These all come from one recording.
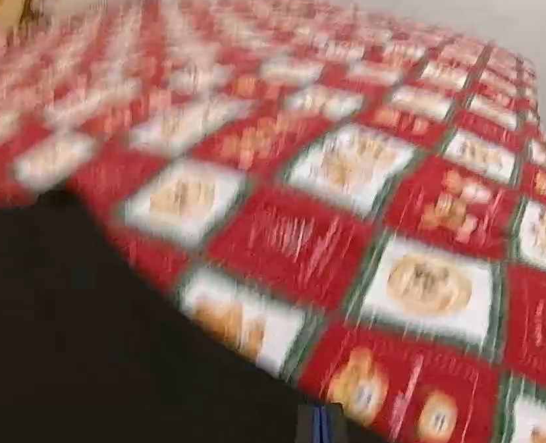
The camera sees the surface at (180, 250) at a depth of 20.8 cm.
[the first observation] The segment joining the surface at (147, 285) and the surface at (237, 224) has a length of 6.1 cm.
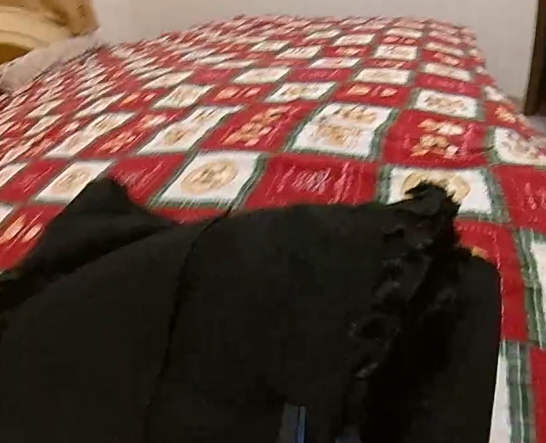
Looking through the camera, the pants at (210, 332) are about 12.5 cm away.
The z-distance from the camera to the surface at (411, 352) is 11.2 cm.
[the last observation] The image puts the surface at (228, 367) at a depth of 11.6 cm.
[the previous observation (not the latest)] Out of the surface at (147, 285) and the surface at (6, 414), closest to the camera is the surface at (6, 414).
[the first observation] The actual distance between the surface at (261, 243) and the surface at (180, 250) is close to 4.3 cm.
